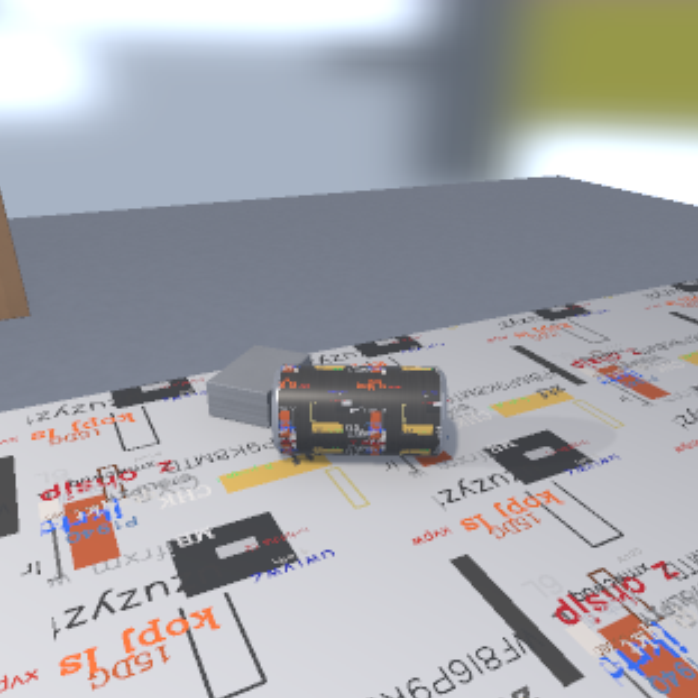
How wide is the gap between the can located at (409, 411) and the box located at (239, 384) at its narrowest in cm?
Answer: 1.0
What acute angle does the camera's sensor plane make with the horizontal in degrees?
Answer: 66
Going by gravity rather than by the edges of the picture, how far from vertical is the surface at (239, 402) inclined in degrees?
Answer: 0
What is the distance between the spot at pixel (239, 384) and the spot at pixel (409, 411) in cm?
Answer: 14.8
